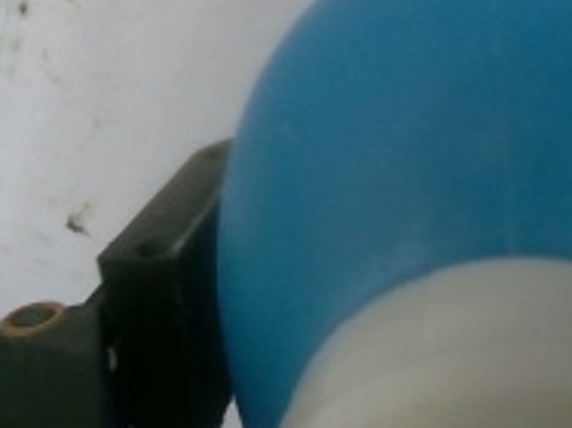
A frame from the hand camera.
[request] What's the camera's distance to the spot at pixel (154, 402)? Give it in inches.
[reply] 3.4
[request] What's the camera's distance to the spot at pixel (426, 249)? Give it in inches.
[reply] 2.6
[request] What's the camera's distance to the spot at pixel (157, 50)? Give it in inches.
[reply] 8.9
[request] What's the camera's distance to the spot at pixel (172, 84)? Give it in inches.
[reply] 9.0
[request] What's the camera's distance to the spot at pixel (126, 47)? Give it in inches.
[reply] 9.0
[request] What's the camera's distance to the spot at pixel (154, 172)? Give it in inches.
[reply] 9.5
